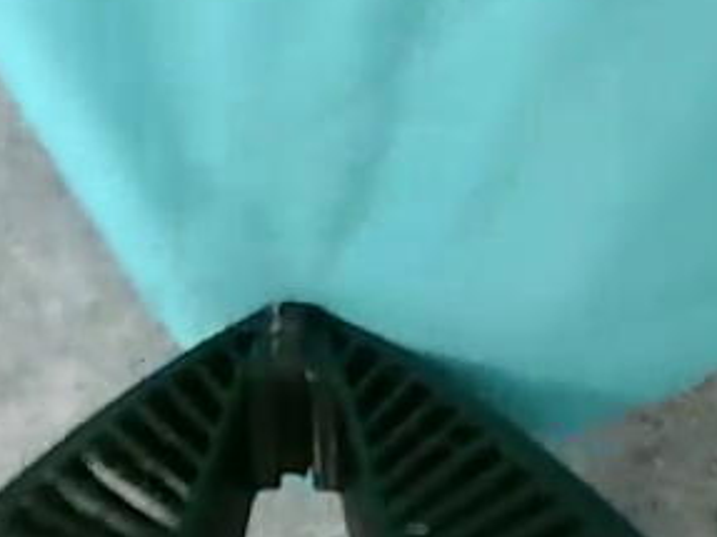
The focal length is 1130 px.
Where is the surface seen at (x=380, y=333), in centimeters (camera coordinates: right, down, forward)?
(0.3, 0.7, 13.0)

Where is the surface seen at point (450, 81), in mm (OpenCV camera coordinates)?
(10, -20, 119)

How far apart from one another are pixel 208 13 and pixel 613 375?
2.44 inches

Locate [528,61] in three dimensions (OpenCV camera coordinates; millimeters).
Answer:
(18, -22, 118)

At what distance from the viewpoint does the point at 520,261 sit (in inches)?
4.99

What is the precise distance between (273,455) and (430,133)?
0.123ft

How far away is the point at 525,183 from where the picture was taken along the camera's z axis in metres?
0.123

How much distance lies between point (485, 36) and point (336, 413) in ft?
0.137

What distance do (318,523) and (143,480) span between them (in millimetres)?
50

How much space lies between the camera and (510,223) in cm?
12.5

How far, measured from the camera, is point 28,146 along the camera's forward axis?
0.411 ft

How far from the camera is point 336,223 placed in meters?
0.126

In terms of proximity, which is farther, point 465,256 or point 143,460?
point 465,256

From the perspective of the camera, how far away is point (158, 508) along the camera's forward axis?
99 millimetres

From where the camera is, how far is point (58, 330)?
135 millimetres

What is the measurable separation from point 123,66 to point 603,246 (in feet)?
0.183

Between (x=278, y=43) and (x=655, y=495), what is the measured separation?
75 mm

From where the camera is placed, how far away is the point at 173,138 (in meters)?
0.122

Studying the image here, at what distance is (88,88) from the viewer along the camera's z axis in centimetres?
11.9
